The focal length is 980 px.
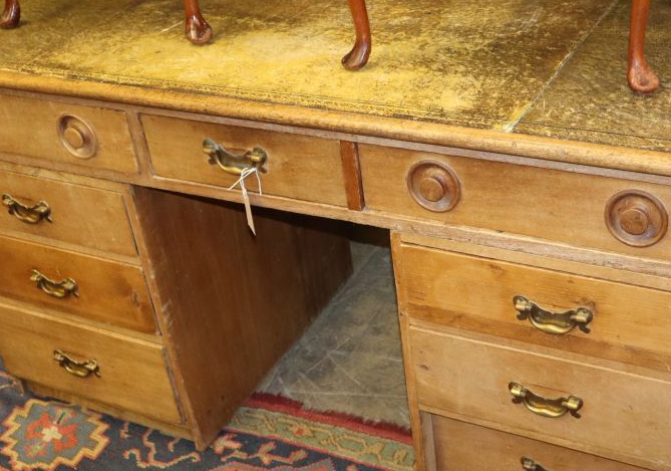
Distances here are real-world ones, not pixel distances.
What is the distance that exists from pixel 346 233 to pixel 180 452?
31.5 inches

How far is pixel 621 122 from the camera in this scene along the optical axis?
4.49 ft

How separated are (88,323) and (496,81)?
1091 mm

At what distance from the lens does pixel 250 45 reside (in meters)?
1.79

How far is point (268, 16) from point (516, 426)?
90 centimetres

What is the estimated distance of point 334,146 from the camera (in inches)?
60.7

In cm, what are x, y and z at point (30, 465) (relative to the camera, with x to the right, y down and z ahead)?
(-70, 53, 225)

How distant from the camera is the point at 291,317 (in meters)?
2.50

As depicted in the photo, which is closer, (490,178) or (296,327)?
(490,178)

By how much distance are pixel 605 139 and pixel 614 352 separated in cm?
37

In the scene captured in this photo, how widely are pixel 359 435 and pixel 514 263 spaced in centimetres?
86

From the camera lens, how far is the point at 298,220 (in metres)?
2.47

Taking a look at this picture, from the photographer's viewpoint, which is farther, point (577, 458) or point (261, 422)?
point (261, 422)

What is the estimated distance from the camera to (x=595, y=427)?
5.30 ft

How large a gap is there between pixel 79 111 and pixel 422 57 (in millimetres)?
620

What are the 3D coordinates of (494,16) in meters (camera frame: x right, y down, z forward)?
(0.29, -0.39, 1.76)

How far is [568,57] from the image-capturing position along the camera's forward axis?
1572 mm

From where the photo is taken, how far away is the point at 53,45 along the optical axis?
6.27ft

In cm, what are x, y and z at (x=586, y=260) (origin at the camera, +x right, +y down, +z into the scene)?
(37, 4, 143)

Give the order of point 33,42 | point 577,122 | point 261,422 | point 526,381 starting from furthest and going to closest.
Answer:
point 261,422 → point 33,42 → point 526,381 → point 577,122

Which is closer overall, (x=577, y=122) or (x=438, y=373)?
(x=577, y=122)

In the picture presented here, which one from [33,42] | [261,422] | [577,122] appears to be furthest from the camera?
[261,422]

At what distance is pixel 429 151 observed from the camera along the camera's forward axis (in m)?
1.46
